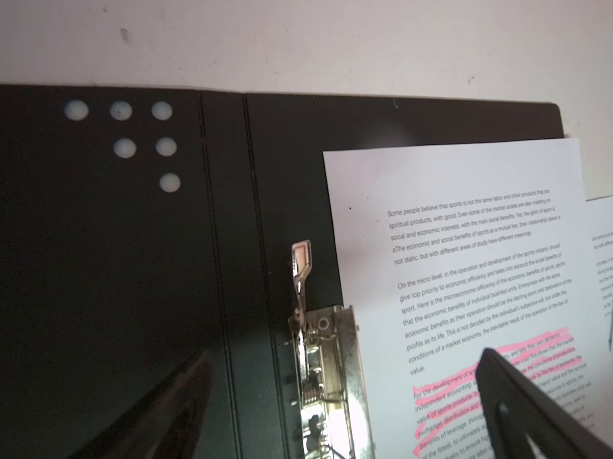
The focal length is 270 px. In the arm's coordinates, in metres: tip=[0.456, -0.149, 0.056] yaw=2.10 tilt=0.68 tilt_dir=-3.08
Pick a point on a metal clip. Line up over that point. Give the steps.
Metal clip: at (324, 354)
Going straight down, the gripper lands at: (309, 340)
Error right in the picture ≈ 0.008 m
Error up in the picture ≈ -0.008 m
Picture right, in the arm's axes = (cos(yaw), sin(yaw)) = (cos(2.10), sin(2.10)) = (-0.505, 0.863)
Picture up, in the arm's axes = (-sin(yaw), cos(yaw)) = (-0.863, -0.505)
Move = error right × picture right + error up × picture up = 0.008 × (-0.505, 0.863) + (-0.008) × (-0.863, -0.505) = (0.003, 0.011) m
Target = tip + move = (0.456, -0.149) + (0.003, 0.011) = (0.459, -0.138) m
Distance to move = √(0.003² + 0.011²) = 0.011 m
Lined up already (within 0.02 m)? 0.011 < 0.02, so yes
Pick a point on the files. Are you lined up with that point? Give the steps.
Files: at (463, 180)
Going straight down, the gripper lands at: (309, 340)
Error right in the picture ≈ 0.103 m
Error up in the picture ≈ 0.082 m
Picture right, in the arm's axes = (cos(yaw), sin(yaw)) = (cos(2.10), sin(2.10)) = (-0.505, 0.863)
Picture up, in the arm's axes = (-sin(yaw), cos(yaw)) = (-0.863, -0.505)
Move = error right × picture right + error up × picture up = 0.103 × (-0.505, 0.863) + 0.082 × (-0.863, -0.505) = (-0.123, 0.047) m
Target = tip + move = (0.456, -0.149) + (-0.123, 0.047) = (0.333, -0.102) m
Distance to move = √((-0.123)² + 0.047²) = 0.132 m
Lined up (within 0.02 m)? 0.132 ≥ 0.02, so no
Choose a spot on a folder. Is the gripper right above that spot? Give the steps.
Folder: at (100, 272)
Going straight down, the gripper lands at: (309, 340)
Error right in the picture ≈ -0.086 m
Error up in the picture ≈ 0.032 m
Picture right, in the arm's axes = (cos(yaw), sin(yaw)) = (cos(2.10), sin(2.10)) = (-0.505, 0.863)
Picture up, in the arm's axes = (-sin(yaw), cos(yaw)) = (-0.863, -0.505)
Move = error right × picture right + error up × picture up = -0.086 × (-0.505, 0.863) + 0.032 × (-0.863, -0.505) = (0.016, -0.090) m
Target = tip + move = (0.456, -0.149) + (0.016, -0.090) = (0.472, -0.239) m
Distance to move = √(0.016² + (-0.090)²) = 0.091 m
Lined up (within 0.02 m)? 0.091 ≥ 0.02, so no
